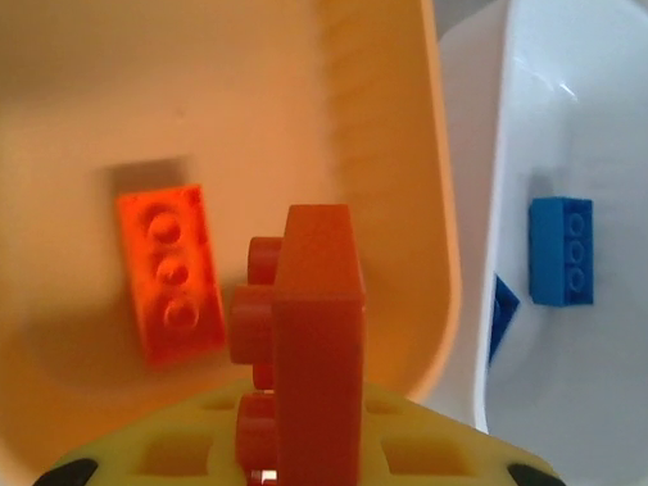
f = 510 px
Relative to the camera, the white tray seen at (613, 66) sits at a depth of 313mm.
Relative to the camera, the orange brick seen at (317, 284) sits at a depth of 54mm.
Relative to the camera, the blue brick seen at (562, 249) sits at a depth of 299mm.
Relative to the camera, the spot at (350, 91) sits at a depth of 228mm.
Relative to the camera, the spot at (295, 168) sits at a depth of 228mm.
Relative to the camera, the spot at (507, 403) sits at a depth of 310mm.
